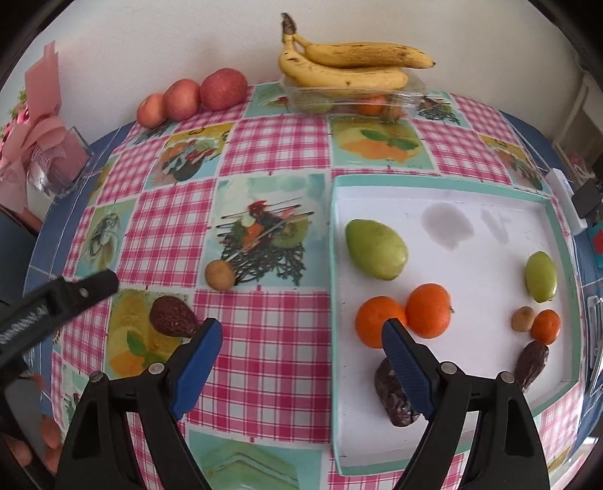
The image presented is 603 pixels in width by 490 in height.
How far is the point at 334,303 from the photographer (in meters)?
0.144

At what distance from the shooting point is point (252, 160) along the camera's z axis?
0.235 meters

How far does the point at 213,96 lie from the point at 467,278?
39.6 cm

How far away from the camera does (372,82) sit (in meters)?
0.202

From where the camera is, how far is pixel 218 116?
0.979ft

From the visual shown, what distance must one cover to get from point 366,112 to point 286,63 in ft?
0.391

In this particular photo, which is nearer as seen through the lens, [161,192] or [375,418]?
[375,418]

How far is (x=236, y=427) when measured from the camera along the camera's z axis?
14.2 centimetres

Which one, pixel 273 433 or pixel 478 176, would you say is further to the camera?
pixel 478 176

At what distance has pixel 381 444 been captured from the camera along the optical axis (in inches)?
4.96

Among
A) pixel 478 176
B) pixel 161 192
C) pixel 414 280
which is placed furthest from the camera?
pixel 161 192

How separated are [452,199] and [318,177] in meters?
0.139

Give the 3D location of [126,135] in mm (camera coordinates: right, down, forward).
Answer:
(-371, -262, 334)

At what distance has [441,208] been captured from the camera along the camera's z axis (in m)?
0.191

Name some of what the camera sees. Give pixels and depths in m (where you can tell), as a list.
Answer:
- green mango [376, 250]: 0.149 m
- white tray [334, 264]
- clear box [354, 100]
- dark avocado [392, 396]: 0.120 m
- vase [49, 151]

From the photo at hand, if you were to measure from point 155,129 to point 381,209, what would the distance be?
41.1 centimetres

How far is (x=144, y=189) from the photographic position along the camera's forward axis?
0.247 m

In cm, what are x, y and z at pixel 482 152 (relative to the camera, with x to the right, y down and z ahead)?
(24.6, -14.4, 21.7)
